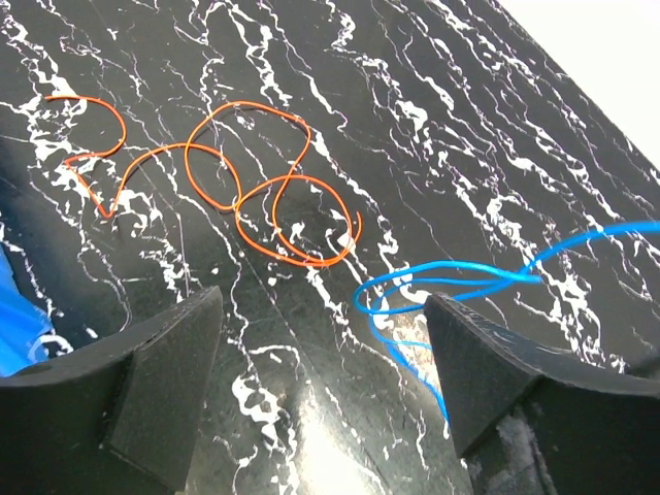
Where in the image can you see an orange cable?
(258, 187)

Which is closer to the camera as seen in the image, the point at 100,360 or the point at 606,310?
the point at 100,360

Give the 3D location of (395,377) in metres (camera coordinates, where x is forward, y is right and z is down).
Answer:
(0.339, 0.054, 0.107)

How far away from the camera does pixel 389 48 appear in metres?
0.492

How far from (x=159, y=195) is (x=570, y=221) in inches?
17.01

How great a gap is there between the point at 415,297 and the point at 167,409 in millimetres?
294

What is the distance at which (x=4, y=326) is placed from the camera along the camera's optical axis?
0.748 ft

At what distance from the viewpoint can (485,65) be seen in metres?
0.519

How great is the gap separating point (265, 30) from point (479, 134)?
0.275 m

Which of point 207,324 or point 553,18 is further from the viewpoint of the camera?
point 553,18

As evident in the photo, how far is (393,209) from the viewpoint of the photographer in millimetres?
403

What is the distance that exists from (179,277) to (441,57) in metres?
0.416

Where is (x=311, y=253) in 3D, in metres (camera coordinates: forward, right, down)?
(0.366, -0.018, 0.002)

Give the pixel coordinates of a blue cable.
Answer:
(444, 272)

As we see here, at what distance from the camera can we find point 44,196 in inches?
13.14

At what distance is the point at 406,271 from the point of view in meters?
0.379

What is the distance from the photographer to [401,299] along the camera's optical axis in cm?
36.8

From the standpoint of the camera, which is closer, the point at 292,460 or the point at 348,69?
the point at 292,460

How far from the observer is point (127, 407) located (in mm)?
82
